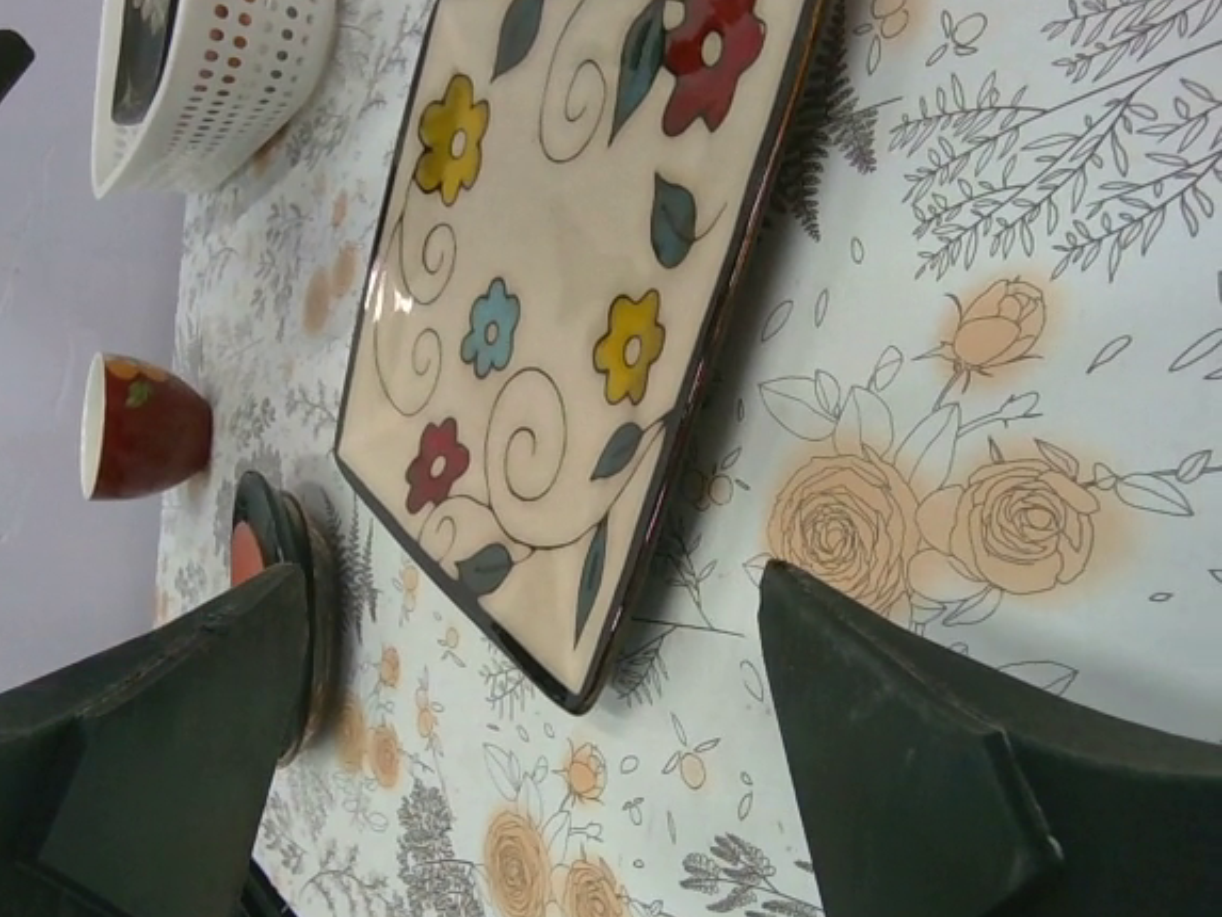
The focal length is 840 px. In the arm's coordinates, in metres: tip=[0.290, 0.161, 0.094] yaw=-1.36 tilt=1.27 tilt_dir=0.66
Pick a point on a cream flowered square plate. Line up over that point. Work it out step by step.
Cream flowered square plate: pixel (598, 105)
Where the gripper would land: (820, 590)
Offset right in the picture: about -0.061 m
Offset up in the picture: about 0.150 m
Picture right, in the arm's axes = (cos(yaw), sin(yaw)) = (cos(-1.36), sin(-1.36)) = (0.209, -0.978)
Picture up, in the arm's axes = (-sin(yaw), cos(yaw)) = (0.978, 0.209)
Move = offset right * picture right + offset up * picture up = -0.061 * (0.209, -0.978) + 0.150 * (0.978, 0.209) = (0.134, 0.091) m
Goal = tip + move = (0.290, 0.161) + (0.134, 0.091) = (0.424, 0.252) m
Distance to move = sqrt(0.134^2 + 0.091^2) = 0.162 m
Lined up already (within 0.02 m)? 0.162 >= 0.02, so no
